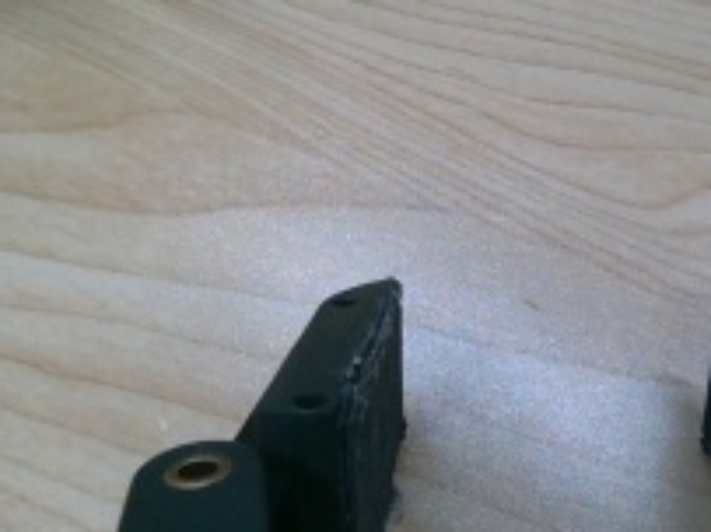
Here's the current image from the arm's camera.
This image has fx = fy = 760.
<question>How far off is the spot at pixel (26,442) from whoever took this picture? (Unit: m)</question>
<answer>Estimated at 0.119 m.</answer>
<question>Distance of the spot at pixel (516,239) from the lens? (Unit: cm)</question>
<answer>Around 12.4 cm.</answer>
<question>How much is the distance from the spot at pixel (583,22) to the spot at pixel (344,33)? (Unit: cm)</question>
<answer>Around 4.7 cm, point to point.</answer>
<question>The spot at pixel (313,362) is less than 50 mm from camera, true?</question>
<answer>No</answer>
